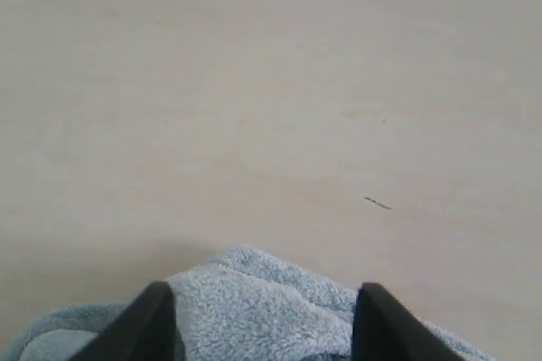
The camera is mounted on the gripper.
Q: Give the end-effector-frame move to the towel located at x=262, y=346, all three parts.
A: Left by 0.1 centimetres, down by 7.5 centimetres, forward by 8.8 centimetres.
